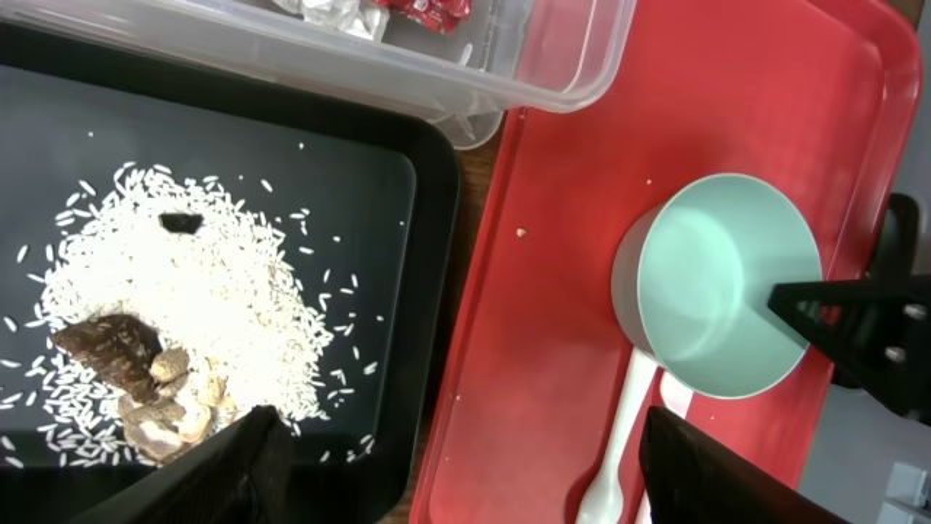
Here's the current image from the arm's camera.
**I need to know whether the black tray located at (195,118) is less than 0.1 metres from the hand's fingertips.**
no

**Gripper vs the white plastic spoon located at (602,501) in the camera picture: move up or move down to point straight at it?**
down

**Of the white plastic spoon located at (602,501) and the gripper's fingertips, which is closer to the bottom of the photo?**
the white plastic spoon located at (602,501)

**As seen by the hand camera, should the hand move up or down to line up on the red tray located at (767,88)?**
up

